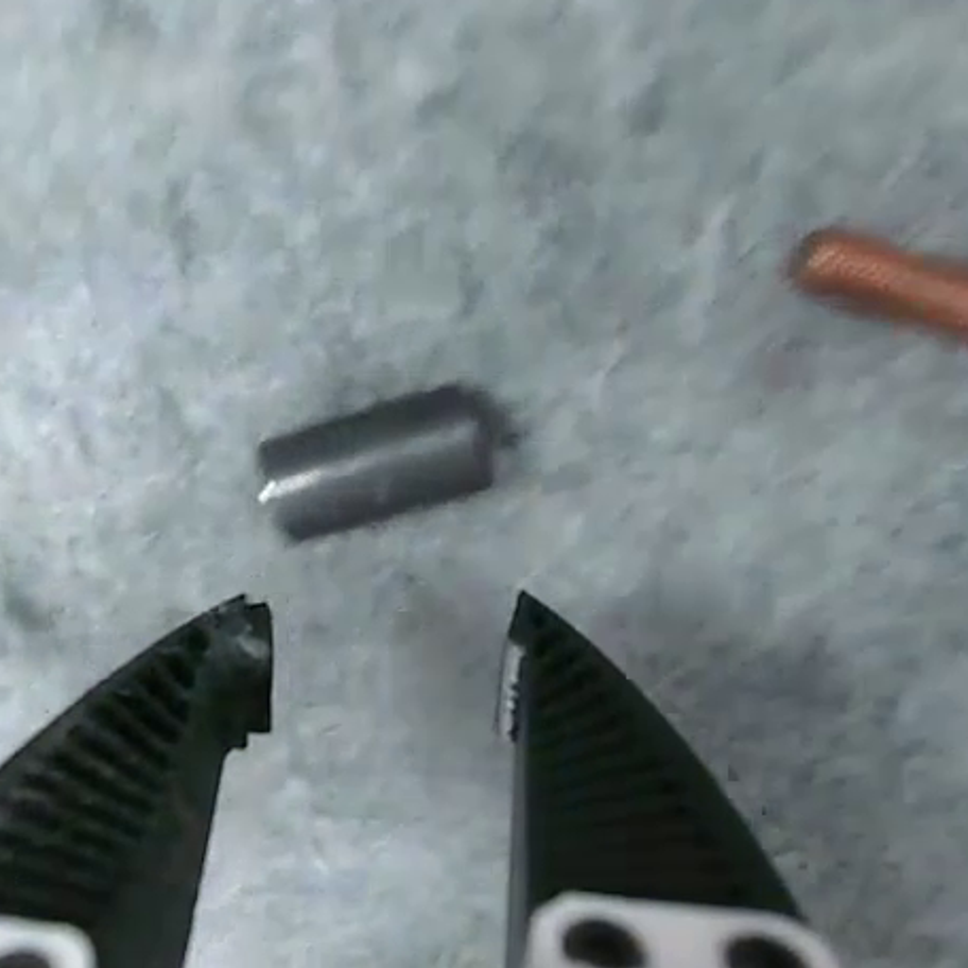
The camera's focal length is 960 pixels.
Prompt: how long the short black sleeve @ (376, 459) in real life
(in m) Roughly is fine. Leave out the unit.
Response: 0.04

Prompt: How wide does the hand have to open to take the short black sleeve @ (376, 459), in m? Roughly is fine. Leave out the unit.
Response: 0.02

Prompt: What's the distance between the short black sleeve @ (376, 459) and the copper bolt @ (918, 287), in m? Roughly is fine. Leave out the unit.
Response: 0.08

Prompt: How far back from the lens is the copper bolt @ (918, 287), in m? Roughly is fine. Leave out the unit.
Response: 0.14

